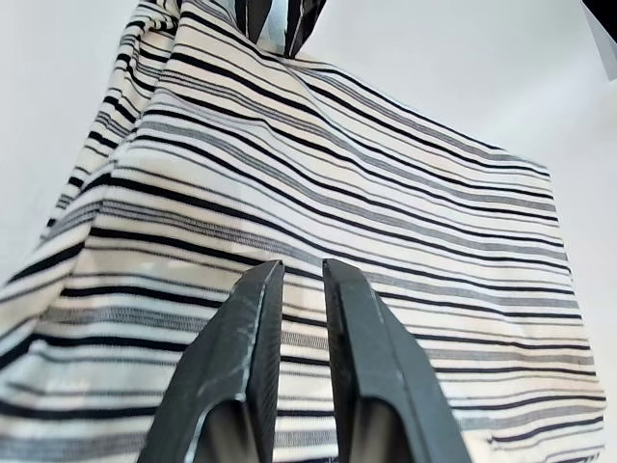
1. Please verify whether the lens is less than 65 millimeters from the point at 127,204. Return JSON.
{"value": false}
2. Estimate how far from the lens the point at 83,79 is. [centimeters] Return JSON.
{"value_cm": 13.1}
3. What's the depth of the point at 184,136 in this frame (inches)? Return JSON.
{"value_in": 5.4}
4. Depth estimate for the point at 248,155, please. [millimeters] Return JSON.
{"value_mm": 151}
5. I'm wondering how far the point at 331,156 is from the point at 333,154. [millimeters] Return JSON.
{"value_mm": 2}
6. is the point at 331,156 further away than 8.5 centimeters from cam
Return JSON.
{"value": true}
